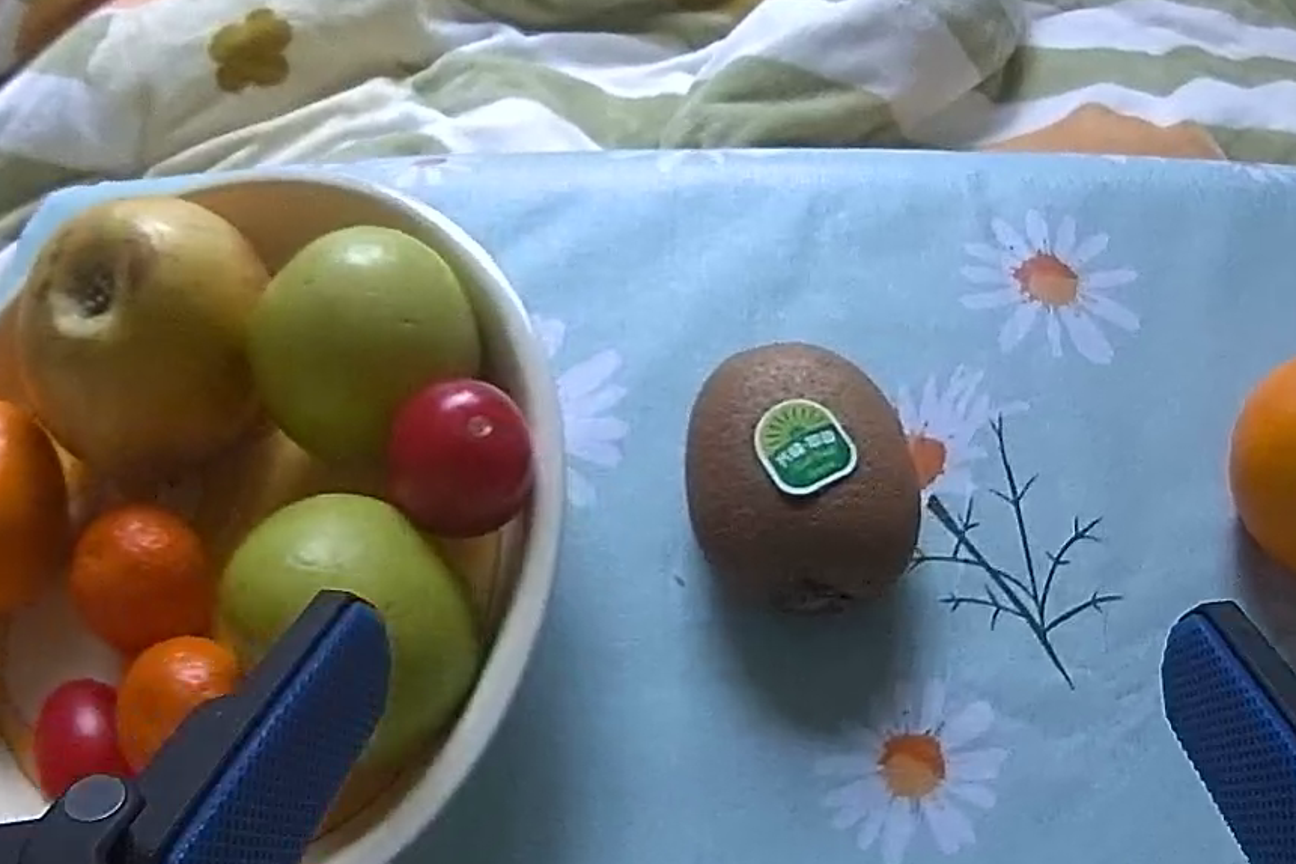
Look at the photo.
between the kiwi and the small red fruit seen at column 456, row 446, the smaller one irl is the small red fruit.
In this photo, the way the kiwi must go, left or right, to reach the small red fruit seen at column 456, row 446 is left.
